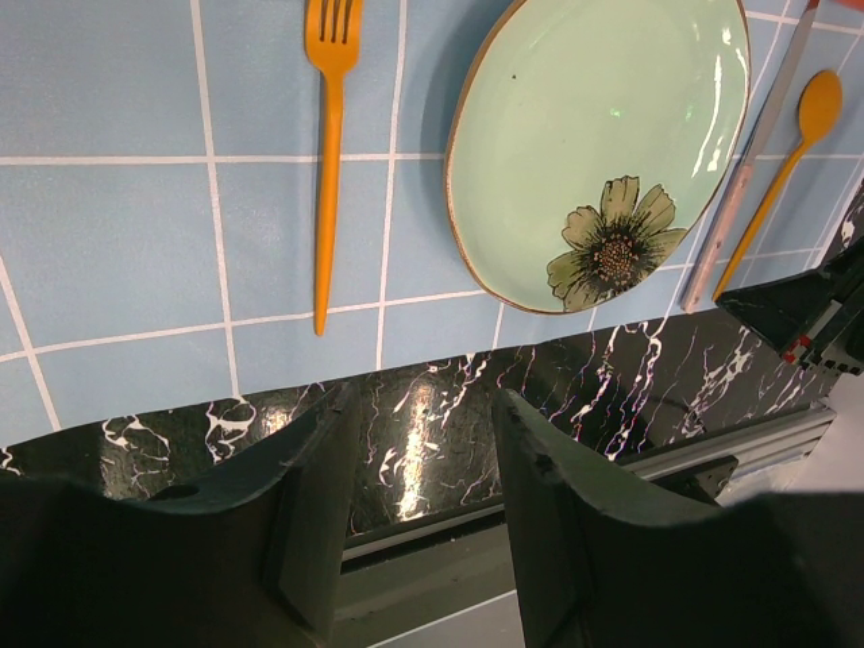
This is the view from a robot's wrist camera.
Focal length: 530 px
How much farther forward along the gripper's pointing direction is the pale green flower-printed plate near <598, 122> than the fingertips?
19.2 centimeters

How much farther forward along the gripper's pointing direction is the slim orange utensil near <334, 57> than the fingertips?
14.4 centimeters

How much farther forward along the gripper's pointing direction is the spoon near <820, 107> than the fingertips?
27.5 centimeters

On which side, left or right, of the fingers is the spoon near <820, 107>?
right

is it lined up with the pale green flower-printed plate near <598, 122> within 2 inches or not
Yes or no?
no

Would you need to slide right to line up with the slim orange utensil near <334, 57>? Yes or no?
no

